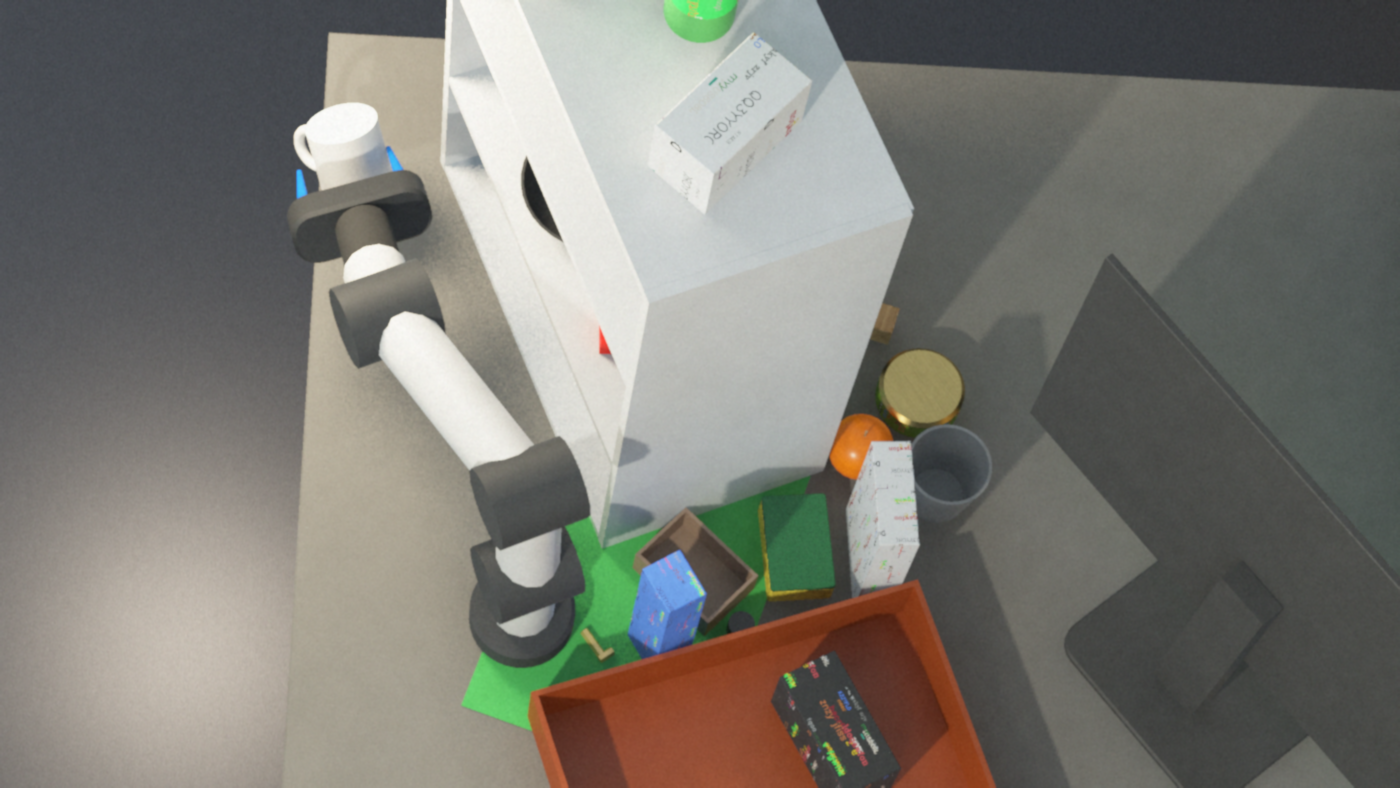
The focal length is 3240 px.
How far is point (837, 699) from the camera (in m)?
2.978
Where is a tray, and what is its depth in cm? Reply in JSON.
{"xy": [706, 563], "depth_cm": 309.9}
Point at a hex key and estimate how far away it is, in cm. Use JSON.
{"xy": [597, 647], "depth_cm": 305.2}
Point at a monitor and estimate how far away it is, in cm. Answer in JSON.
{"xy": [1221, 560], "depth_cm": 289.1}
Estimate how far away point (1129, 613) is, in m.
3.114
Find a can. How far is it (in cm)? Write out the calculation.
Position in the image: (919, 391)
Opposite edges: (877, 405), (961, 375)
Apparent size = √((961 - 877)² + (405 - 375)²) = 89 px
Real size ≈ 8.9 cm
Distance from the camera = focal length · real size / apparent size = 3240 · 8.9 / 89 = 324.0 cm
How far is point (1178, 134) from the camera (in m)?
3.335
